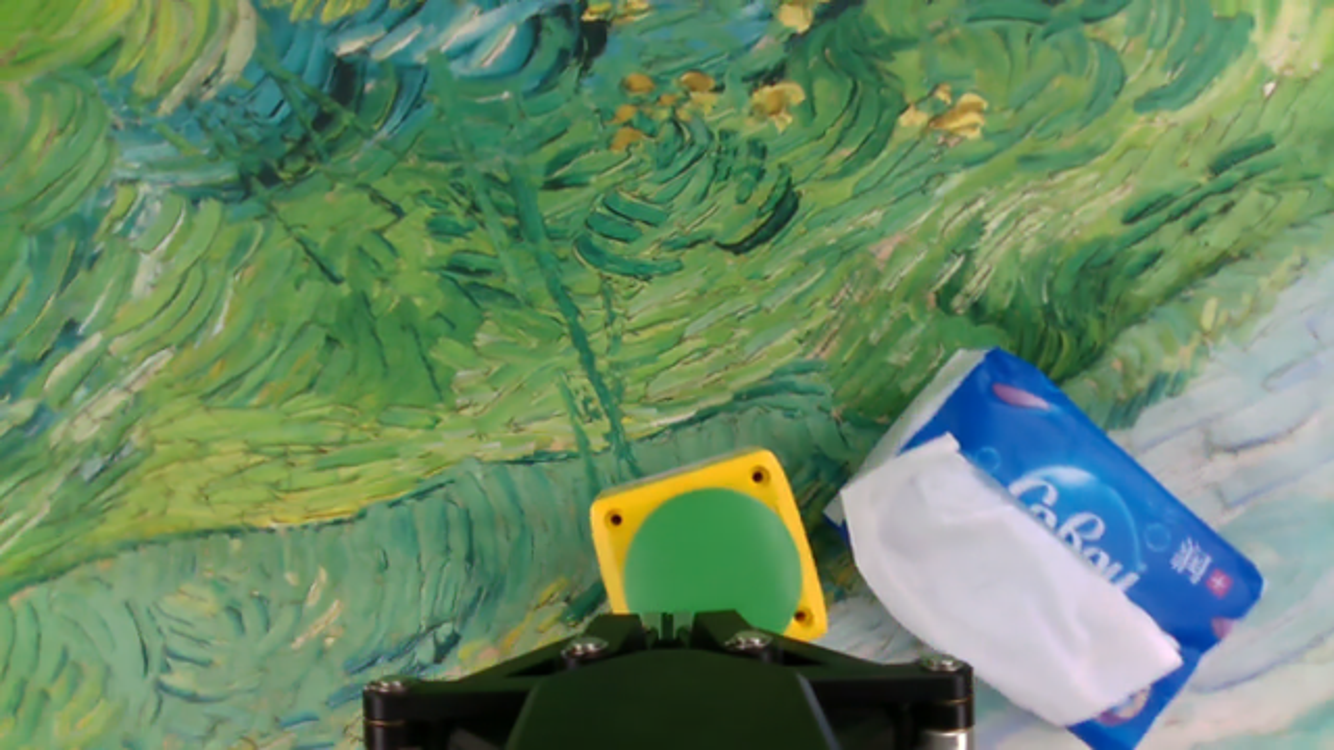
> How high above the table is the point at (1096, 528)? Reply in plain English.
Its height is 4.4 cm.
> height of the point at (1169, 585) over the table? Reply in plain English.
It's 4.2 cm up.
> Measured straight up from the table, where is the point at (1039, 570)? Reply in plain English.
It's 4.8 cm up.
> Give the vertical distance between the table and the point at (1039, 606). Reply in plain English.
It's 4.7 cm up.
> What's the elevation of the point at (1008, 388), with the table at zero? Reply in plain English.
Its height is 4.3 cm.
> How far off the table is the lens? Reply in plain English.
It's 39.4 cm up.
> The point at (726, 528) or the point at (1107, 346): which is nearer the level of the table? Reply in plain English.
It's the point at (1107, 346).
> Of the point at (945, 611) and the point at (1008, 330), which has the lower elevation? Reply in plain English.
The point at (1008, 330) is lower.
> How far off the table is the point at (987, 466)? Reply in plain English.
Its height is 4.9 cm.
